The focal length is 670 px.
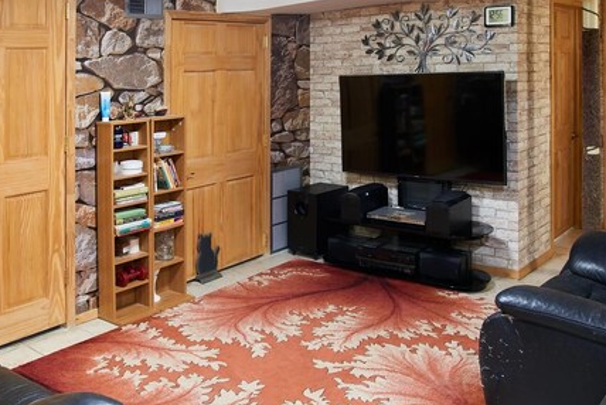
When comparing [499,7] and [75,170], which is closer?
[75,170]

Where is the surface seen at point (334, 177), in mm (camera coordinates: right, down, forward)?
(275, -220, 5896)

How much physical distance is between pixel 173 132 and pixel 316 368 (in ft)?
6.56

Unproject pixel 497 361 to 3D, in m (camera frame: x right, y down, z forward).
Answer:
(0.74, 0.61, 2.65)

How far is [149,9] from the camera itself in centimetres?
436

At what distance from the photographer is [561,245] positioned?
19.9 ft

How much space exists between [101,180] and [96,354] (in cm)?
108

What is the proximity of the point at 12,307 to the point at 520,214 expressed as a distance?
11.6 ft

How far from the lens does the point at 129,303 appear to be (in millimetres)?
4479

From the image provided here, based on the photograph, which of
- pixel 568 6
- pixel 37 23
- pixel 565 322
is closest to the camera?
pixel 565 322

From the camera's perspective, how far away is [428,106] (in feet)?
16.4

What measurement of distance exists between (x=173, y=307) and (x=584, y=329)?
276 centimetres

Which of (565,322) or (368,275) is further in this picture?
(368,275)

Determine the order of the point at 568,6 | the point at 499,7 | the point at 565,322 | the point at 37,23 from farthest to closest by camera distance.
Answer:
the point at 568,6 > the point at 499,7 > the point at 37,23 > the point at 565,322

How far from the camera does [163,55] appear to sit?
14.9 feet

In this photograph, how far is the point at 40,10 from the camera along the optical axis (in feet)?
12.3

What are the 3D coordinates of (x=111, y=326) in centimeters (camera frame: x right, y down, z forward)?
(-120, 78, 413)

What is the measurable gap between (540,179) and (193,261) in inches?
108

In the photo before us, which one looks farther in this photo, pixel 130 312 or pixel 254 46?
pixel 254 46

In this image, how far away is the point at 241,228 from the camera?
17.9 feet

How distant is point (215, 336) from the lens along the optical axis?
3966 millimetres

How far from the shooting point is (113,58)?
165 inches

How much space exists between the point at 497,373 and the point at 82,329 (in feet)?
8.37
